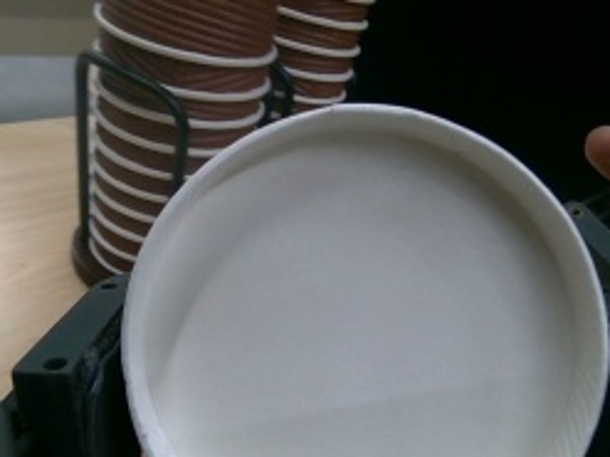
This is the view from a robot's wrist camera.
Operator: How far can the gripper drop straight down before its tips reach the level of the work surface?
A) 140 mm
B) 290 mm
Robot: A
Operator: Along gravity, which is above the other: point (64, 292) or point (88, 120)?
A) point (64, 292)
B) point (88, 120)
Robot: B
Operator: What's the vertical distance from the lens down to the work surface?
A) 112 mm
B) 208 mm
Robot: B
